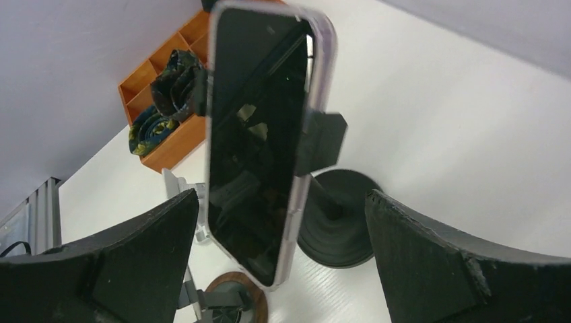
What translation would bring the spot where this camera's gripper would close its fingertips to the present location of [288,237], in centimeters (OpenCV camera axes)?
(0.4, 2.2, 0.2)

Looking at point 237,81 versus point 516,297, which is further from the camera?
point 237,81

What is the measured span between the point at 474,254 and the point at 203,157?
0.447 meters

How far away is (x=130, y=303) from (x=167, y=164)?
1.406 feet

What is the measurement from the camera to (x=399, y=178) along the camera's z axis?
1.065 feet

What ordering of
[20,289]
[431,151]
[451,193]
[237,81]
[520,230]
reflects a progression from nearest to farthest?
[20,289], [237,81], [520,230], [451,193], [431,151]

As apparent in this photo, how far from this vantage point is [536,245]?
249 mm

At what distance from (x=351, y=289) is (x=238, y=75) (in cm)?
24.7

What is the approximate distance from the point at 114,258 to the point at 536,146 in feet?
1.177

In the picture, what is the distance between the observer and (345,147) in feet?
1.221

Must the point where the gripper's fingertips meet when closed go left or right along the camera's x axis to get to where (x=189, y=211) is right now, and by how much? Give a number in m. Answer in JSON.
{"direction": "left", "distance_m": 0.042}

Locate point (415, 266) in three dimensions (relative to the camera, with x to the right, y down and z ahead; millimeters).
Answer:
(42, 33, 92)

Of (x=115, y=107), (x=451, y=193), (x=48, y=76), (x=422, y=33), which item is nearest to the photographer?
(x=451, y=193)

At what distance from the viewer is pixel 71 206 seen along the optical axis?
0.578 m

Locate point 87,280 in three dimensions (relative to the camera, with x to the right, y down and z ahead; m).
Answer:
(-0.044, 0.027, 0.065)

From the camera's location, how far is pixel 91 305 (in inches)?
2.63

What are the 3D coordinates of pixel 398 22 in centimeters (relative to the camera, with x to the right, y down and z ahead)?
(16.9, -20.6, 42.4)

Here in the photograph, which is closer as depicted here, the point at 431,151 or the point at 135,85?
the point at 431,151

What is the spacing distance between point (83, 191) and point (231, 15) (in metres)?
0.595

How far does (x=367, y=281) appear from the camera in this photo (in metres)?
0.293

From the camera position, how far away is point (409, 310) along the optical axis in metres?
0.097

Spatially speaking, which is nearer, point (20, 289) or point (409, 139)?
point (20, 289)

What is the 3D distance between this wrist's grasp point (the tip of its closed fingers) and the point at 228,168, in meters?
0.041

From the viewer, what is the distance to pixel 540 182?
268 mm

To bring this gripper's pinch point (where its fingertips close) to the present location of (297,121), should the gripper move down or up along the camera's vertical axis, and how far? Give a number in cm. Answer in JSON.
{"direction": "up", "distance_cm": 3.4}

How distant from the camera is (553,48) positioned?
301mm

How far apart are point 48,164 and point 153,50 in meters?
0.352
